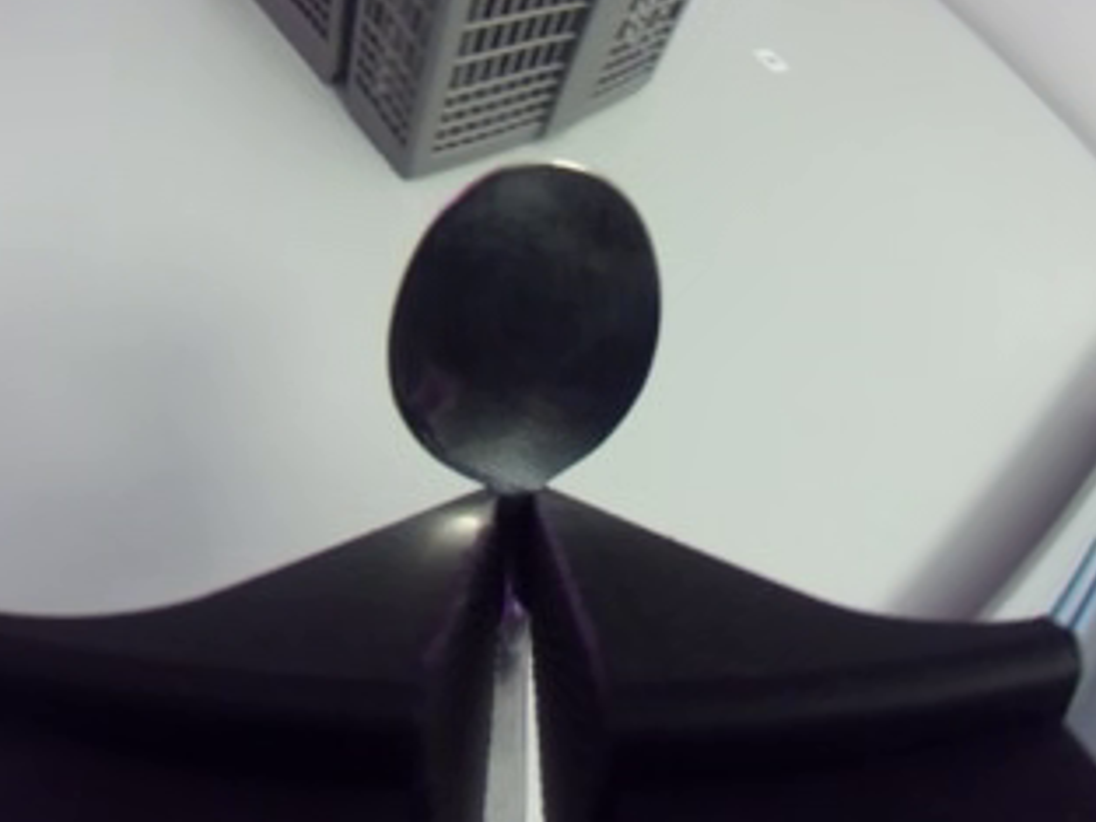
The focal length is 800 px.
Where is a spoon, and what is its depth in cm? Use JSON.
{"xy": [523, 341], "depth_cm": 8.6}
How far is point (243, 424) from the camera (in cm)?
23.9
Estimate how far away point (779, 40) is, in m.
0.443
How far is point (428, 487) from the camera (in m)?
0.242
